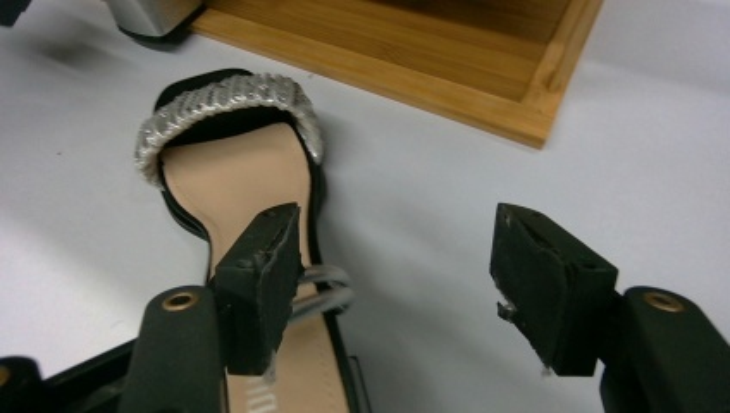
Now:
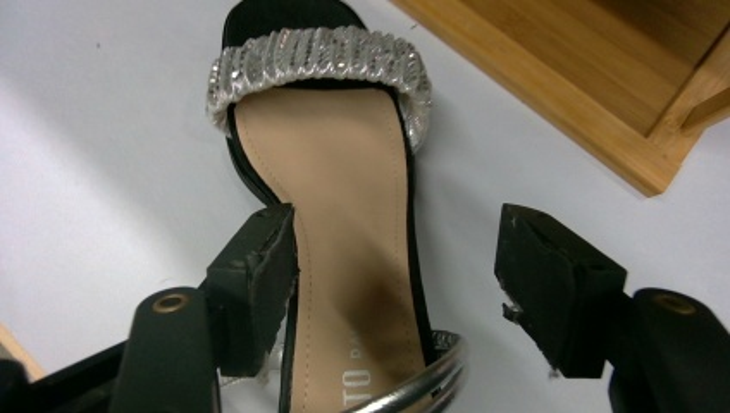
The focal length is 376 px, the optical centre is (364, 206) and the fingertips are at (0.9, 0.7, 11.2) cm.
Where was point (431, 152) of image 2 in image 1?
[337, 162]
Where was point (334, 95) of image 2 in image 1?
[244, 137]
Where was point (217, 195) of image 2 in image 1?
[160, 242]
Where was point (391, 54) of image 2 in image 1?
[265, 84]
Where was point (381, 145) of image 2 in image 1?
[287, 163]
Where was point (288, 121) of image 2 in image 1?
[208, 164]
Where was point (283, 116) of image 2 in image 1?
[203, 161]
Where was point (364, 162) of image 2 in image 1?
[273, 179]
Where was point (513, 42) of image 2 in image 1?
[391, 63]
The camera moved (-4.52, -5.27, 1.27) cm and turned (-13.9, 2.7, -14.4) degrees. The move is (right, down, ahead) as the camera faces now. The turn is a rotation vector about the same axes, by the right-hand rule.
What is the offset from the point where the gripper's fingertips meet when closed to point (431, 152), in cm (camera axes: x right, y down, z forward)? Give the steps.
In image 1: (337, 162)
Lens distortion: small
With the camera's turn undone = (337, 162) rotated by (13.9, -2.7, 14.4) degrees = (342, 57)
Parallax in y = 57 - 152 = -95 px
Pixels from centre = 57 - 206 = -149 px
Depth = (focal length · move down - pixels from centre · move ahead) / parallax = (376 · (-5.27) - (-149) · 1.27) / (-95) = (-1981.52 - (-189.23)) / (-95) = -1792.29 / (-95) = 18.9 cm
Right of the camera = (x - centre x) · depth / focal length = (431 - 364) · 18.9 / 376 = 3.4 cm
Down from the camera = (y - centre y) · depth / focal length = (152 - 206) · 18.9 / 376 = -2.7 cm
From the fingertips = (right, down, depth) - fingertips = (3.4, -2.7, 18.9) - (0.9, 0.7, 11.2) = (2.5, -3.4, 7.7) cm
Between the fingers? no
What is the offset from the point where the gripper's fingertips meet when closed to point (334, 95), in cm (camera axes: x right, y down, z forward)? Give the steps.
In image 1: (244, 137)
Lens distortion: small
With the camera's turn undone = (244, 137) rotated by (13.9, -2.7, 14.4) degrees = (248, 1)
Parallax in y = 1 - 95 = -94 px
Pixels from centre = 1 - 206 = -205 px
Depth = (focal length · move down - pixels from centre · move ahead) / parallax = (376 · (-5.27) - (-205) · 1.27) / (-94) = (-1981.52 - (-260.35)) / (-94) = -1721.17 / (-94) = 18.3 cm
Right of the camera = (x - centre x) · depth / focal length = (334 - 364) · 18.3 / 376 = -1.5 cm
Down from the camera = (y - centre y) · depth / focal length = (95 - 206) · 18.3 / 376 = -5.4 cm
From the fingertips = (right, down, depth) - fingertips = (-1.5, -5.4, 18.3) - (0.9, 0.7, 11.2) = (-2.4, -6.1, 7.1) cm
Between the fingers? no
